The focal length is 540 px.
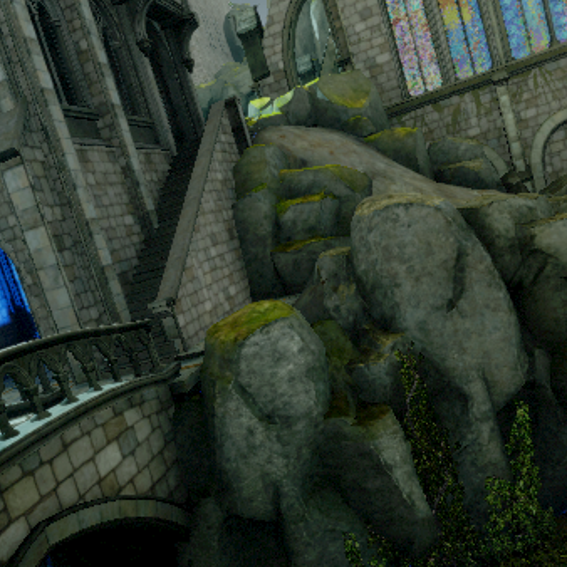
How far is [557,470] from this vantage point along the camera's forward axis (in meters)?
12.3

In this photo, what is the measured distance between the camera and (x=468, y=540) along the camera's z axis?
38.9 feet

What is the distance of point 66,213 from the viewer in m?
13.7

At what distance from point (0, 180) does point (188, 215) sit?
516 cm

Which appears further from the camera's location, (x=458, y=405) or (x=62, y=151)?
(x=62, y=151)

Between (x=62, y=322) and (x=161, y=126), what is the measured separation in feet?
31.1

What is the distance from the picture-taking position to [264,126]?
2249 cm

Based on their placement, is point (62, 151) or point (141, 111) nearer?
point (62, 151)

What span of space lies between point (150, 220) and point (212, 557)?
10293 millimetres

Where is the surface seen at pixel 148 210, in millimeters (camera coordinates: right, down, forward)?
(-4354, -2322, 16999)

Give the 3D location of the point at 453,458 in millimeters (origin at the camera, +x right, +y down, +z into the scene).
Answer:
(3730, 3884, 11976)

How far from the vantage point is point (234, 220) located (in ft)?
59.6

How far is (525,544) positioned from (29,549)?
10328 millimetres

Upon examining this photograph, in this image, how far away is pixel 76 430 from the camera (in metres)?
8.45

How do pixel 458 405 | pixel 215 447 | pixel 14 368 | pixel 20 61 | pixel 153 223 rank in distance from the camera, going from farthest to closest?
pixel 153 223, pixel 20 61, pixel 458 405, pixel 215 447, pixel 14 368

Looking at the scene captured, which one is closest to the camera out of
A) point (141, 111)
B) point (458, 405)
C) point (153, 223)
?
point (458, 405)

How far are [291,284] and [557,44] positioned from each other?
655 inches

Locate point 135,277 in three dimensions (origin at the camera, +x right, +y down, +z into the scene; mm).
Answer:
(-4480, -171, 15873)

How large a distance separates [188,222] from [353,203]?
19.5 ft

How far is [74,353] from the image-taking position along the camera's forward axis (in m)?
9.12

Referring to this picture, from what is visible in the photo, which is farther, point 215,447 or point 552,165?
point 552,165

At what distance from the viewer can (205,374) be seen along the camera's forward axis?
1099 cm

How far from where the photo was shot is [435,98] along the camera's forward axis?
2497cm
